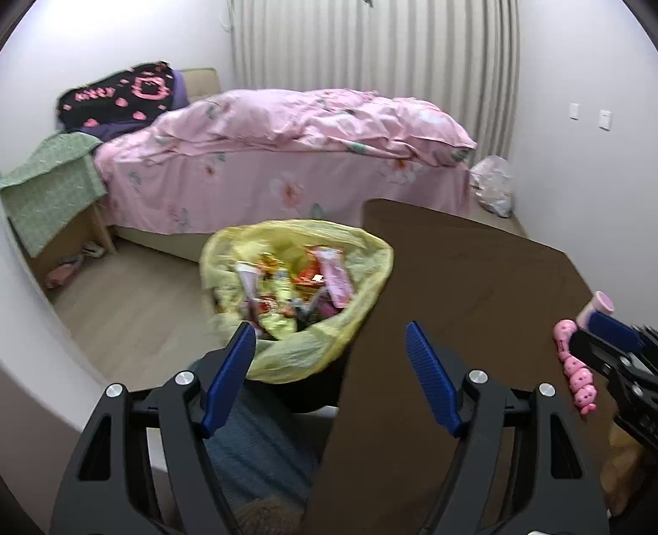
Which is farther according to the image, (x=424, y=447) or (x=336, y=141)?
(x=336, y=141)

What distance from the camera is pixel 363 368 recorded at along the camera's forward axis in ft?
0.770

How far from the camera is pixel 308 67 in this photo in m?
1.931

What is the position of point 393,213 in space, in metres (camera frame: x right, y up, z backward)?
(0.126, 0.105, -0.489)

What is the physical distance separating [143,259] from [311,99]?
1.184 metres

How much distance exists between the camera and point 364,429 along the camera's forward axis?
0.613 ft

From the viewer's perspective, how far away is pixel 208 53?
1694 millimetres

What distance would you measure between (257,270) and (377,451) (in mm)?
277

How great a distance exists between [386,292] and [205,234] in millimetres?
867

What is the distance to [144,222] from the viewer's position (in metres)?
1.058

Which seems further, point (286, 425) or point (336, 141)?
point (336, 141)

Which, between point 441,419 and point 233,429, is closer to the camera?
point 441,419

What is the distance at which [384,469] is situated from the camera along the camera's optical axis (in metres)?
0.159

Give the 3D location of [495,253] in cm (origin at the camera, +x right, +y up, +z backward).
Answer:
(31.5, 2.5, -42.0)

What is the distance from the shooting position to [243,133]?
0.622 metres

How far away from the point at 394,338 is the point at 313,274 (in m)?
0.149

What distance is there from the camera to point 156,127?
0.756 meters
